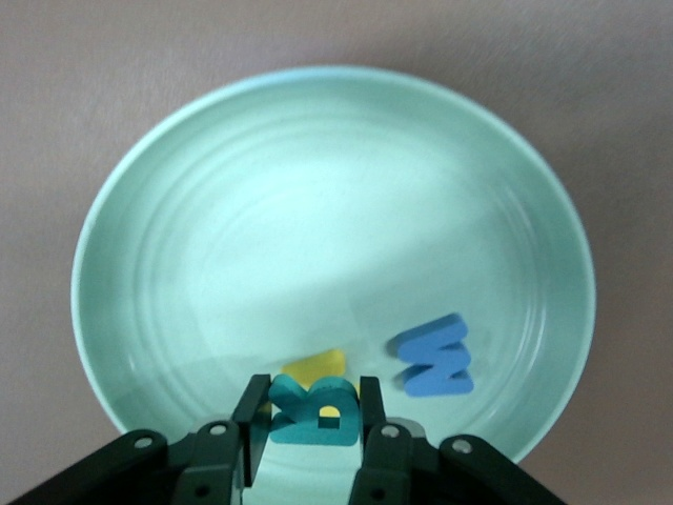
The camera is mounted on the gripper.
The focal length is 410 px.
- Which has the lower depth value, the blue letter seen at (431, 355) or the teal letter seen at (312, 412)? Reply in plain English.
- Of the two, the blue letter seen at (431, 355) and the teal letter seen at (312, 412), the one nearest the camera is the teal letter.
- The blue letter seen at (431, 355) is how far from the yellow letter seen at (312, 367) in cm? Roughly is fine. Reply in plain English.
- As the crow flies, the yellow letter seen at (312, 367) to the blue letter seen at (431, 355) is 5 centimetres.
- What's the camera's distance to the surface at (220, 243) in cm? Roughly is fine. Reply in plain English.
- The camera is separated from the surface at (220, 243) by 17 centimetres.
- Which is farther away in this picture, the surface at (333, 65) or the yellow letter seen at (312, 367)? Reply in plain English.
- Of the surface at (333, 65) and the yellow letter seen at (312, 367), the more distant from the viewpoint is the yellow letter seen at (312, 367).
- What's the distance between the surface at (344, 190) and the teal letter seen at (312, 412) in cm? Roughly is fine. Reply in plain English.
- The actual distance between the surface at (344, 190) and the teal letter seen at (312, 412) is close to 8 centimetres.
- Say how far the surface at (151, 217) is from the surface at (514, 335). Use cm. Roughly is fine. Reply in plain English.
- A string stretched from the surface at (151, 217) to the surface at (514, 335) would measure 16 centimetres.
